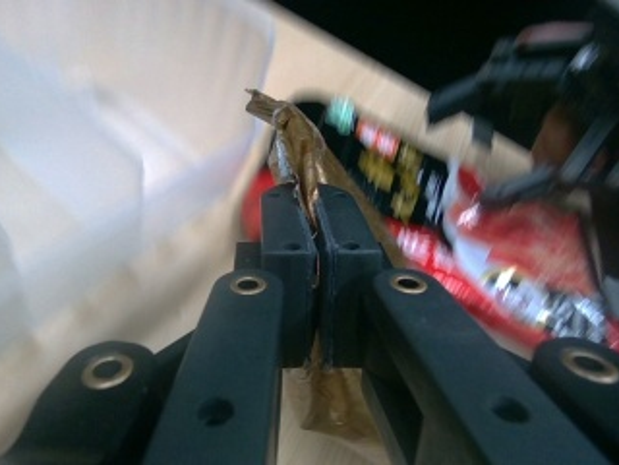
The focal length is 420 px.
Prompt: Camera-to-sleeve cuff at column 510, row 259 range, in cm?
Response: Not in this picture

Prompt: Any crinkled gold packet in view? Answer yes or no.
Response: Yes

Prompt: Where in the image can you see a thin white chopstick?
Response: Not visible

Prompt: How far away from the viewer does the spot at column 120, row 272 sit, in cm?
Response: About 19.0 centimeters

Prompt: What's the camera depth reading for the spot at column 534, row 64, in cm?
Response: About 28.9 centimeters

